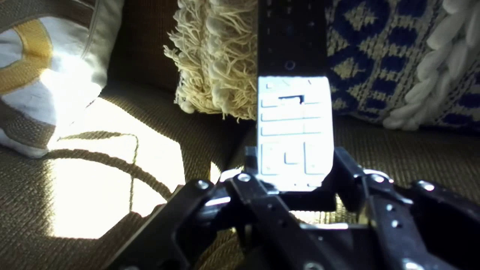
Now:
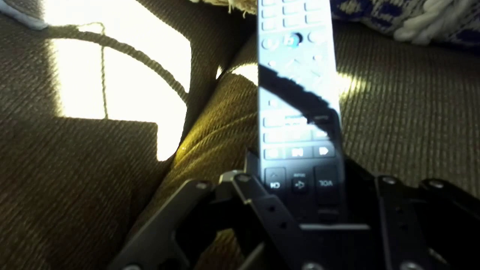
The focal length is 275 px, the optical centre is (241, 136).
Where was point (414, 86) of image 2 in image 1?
[421, 173]
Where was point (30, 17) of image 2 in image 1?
[30, 147]
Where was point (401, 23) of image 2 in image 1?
[387, 113]
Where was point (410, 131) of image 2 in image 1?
hidden
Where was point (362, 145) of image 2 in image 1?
hidden
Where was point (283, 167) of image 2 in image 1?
out of view
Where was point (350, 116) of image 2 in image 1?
hidden
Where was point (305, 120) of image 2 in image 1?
hidden
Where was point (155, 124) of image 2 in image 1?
hidden
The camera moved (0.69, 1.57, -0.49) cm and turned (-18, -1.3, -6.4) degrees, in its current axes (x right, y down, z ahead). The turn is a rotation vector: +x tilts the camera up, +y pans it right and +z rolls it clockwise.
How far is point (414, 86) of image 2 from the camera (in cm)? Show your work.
Same point in image 1: (421, 173)
Lens distortion: small
Corrected for the turn = (421, 173) rotated by (18, 1.3, 6.4) degrees = (429, 107)
Shift in y = 107 - 86 = 21 px
Pixels from centre = 107 - 136 = -29 px
Depth = (focal length · move down - pixels from centre · move ahead) / shift = (275 · 1.57 - (-29) · (-0.49)) / 21 = (431.75 - 14.21) / 21 = 417.54 / 21 = 19.9 cm
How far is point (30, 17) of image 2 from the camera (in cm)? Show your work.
Same point in image 1: (30, 147)
Lens distortion: small
Corrected for the turn = (30, 147) rotated by (18, 1.3, 6.4) degrees = (34, 35)
Shift in y = 35 - 17 = 18 px
Pixels from centre = 35 - 136 = -101 px
Depth = (focal length · move down - pixels from centre · move ahead) / shift = (275 · 1.57 - (-101) · (-0.49)) / 18 = (431.75 - 49.49) / 18 = 382.26 / 18 = 21.2 cm
